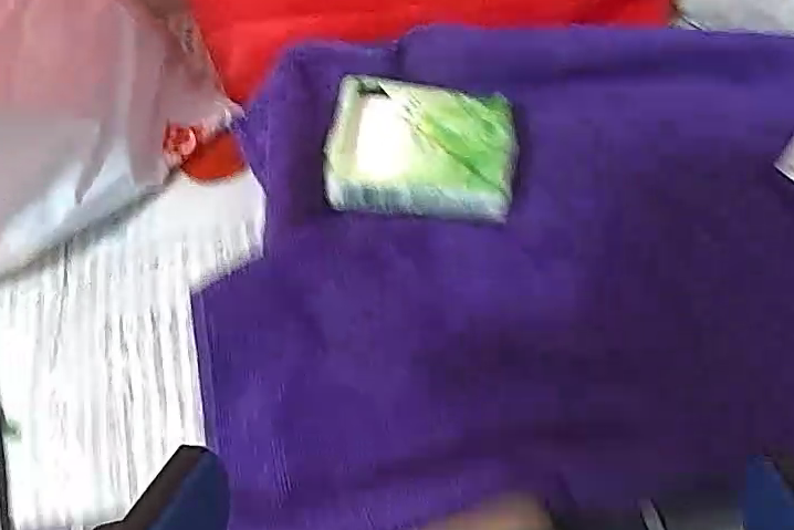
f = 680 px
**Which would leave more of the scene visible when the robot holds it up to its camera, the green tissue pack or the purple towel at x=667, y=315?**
the green tissue pack

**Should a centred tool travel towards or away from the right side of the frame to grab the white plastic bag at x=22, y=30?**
away from

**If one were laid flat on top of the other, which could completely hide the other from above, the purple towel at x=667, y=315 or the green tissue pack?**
the purple towel

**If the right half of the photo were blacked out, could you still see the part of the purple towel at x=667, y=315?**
no

